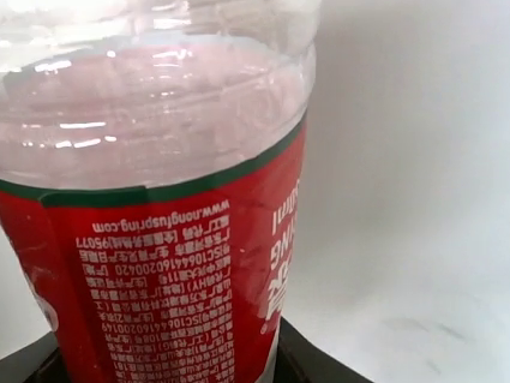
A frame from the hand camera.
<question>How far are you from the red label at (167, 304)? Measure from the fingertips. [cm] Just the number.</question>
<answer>7.1</answer>
